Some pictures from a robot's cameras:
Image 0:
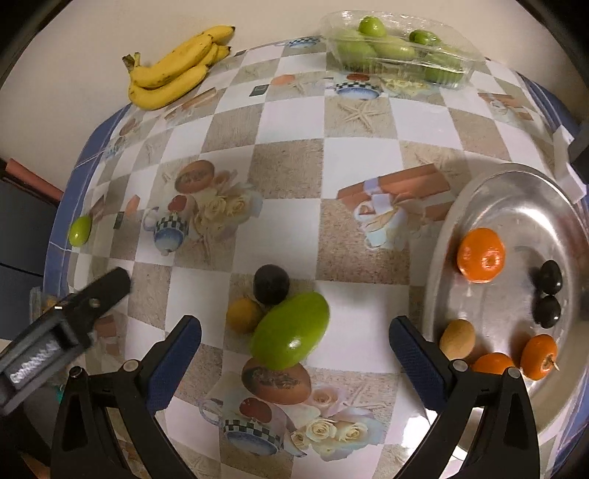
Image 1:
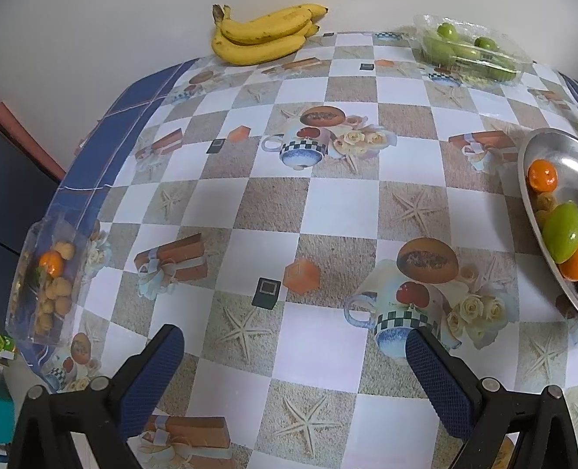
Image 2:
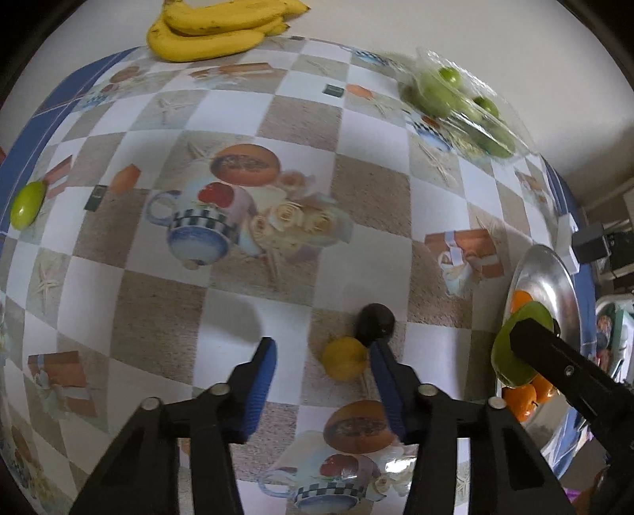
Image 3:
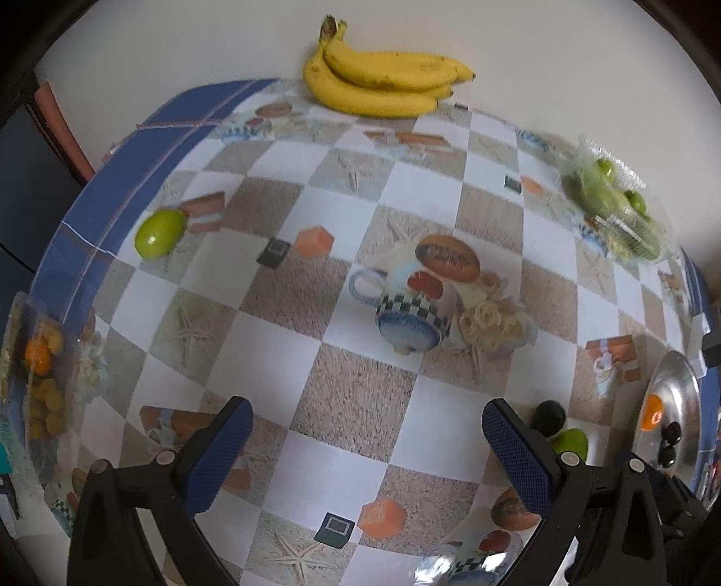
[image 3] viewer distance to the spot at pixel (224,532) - 13.2 cm
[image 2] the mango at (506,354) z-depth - 9.7 cm
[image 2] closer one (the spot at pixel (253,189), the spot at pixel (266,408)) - The spot at pixel (266,408)
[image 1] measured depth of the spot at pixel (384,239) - 21.4 cm
